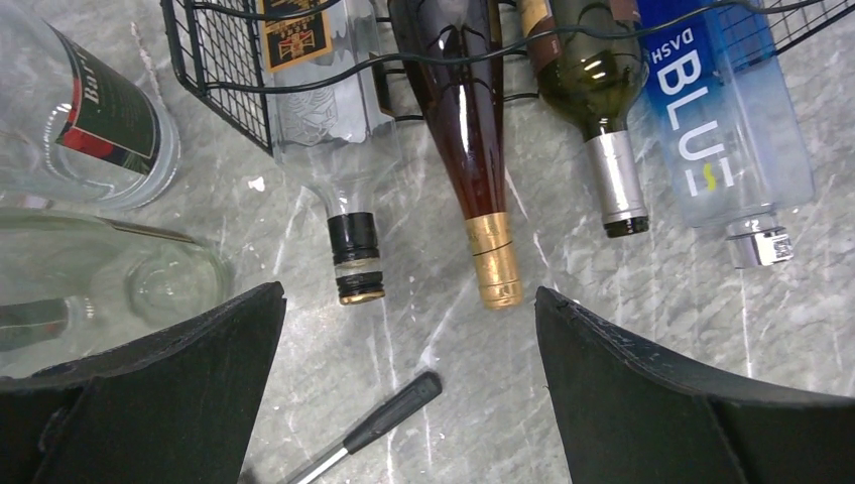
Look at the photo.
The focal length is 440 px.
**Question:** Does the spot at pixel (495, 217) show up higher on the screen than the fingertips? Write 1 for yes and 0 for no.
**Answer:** 1.

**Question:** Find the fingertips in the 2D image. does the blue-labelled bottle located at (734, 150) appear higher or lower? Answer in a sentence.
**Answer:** The blue-labelled bottle located at (734, 150) is higher in the 2D image.

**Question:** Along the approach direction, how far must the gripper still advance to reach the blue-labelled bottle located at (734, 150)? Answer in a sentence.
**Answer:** The blue-labelled bottle located at (734, 150) is 138 mm ahead.

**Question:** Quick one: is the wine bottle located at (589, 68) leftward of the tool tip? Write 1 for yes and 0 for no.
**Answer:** 0

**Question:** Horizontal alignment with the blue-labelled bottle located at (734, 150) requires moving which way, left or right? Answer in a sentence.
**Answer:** That's right.

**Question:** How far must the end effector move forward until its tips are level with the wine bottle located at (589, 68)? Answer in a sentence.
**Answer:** That'd be 182 mm.

